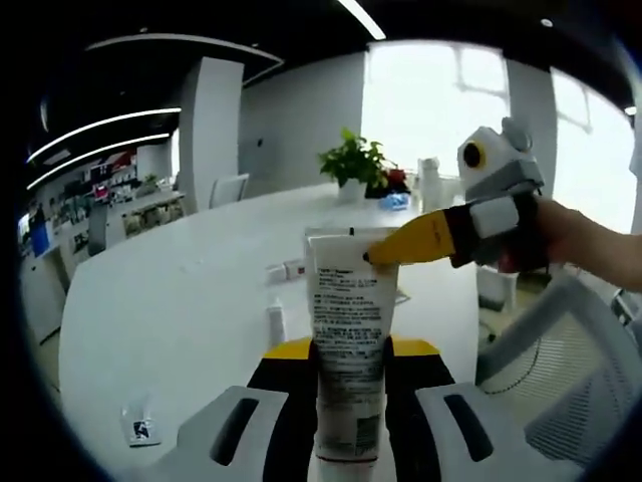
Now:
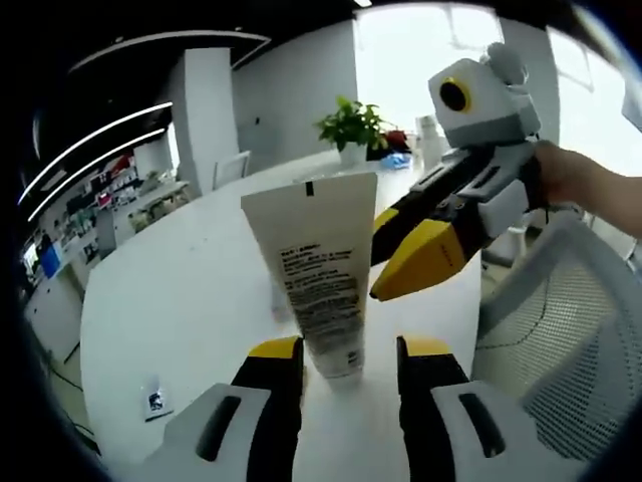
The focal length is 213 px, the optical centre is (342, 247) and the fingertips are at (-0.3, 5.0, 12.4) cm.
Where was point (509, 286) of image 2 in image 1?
[508, 341]
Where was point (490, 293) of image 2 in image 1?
[485, 339]
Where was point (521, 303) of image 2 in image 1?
[517, 356]
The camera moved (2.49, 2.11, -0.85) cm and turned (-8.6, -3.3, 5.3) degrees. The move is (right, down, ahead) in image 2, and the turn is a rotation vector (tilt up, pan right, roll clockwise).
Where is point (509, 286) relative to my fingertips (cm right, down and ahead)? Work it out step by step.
Match in image 1: (508, 341)
Lens distortion: too large to triangulate
Estimated depth ≈ 19.8 cm
Right of the camera ≈ 20.4 cm
Down from the camera ≈ 4.8 cm
Offset = (right, down, depth) - fingertips = (20.4, 4.8, 19.8) - (-0.3, 5.0, 12.4) = (20.7, -0.2, 7.4) cm
Would closing now pinch that exact spot? no
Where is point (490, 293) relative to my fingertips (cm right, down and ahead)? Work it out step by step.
Match in image 1: (485, 339)
Lens distortion: too large to triangulate
Estimated depth ≈ 23.6 cm
Right of the camera ≈ 20.3 cm
Down from the camera ≈ 6.3 cm
Offset = (right, down, depth) - fingertips = (20.3, 6.3, 23.6) - (-0.3, 5.0, 12.4) = (20.6, 1.3, 11.2) cm
Would closing now pinch that exact spot? no
